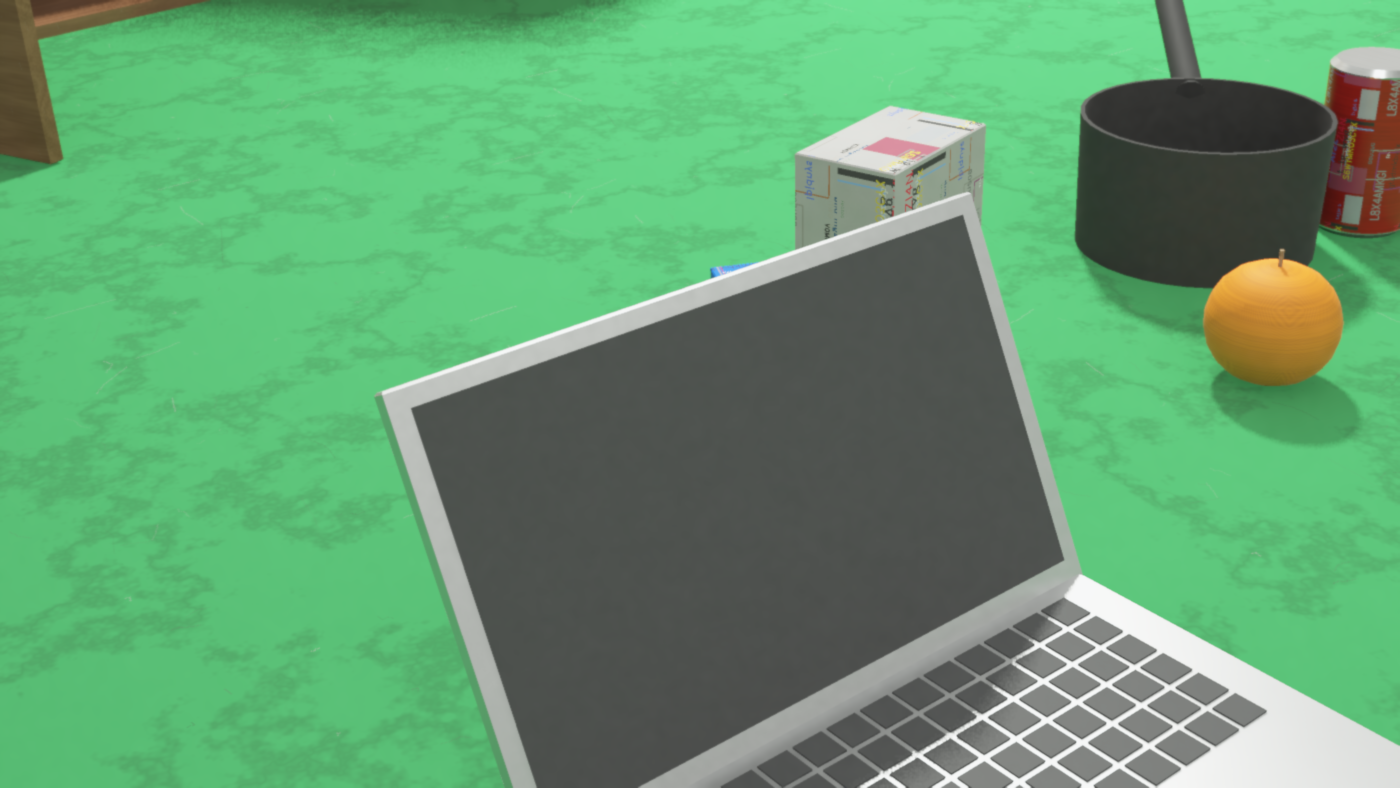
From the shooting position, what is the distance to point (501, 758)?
63.6cm

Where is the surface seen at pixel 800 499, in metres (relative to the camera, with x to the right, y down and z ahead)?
(0.043, 0.045, 0.719)

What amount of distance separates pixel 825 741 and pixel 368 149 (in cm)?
88.5

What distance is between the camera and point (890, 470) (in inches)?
29.39

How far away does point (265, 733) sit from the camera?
0.735 metres

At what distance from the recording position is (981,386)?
780 mm

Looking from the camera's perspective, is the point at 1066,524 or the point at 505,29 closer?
the point at 1066,524

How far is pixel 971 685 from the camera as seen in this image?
0.730 metres

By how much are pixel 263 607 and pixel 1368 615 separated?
1.732 feet

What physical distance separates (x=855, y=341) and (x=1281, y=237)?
497 mm

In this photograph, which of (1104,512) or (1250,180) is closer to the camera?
(1104,512)

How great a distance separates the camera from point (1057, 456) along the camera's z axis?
93.0 centimetres

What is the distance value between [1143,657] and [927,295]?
0.187 metres

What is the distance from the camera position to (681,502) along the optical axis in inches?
27.00

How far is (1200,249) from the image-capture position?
3.652 feet

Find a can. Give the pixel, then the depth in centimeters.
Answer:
[1364, 144], 116.1 centimeters

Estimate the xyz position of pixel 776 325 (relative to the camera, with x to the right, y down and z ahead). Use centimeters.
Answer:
(3.3, -2.9, 71.9)

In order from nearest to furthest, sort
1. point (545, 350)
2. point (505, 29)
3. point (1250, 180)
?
point (545, 350)
point (1250, 180)
point (505, 29)
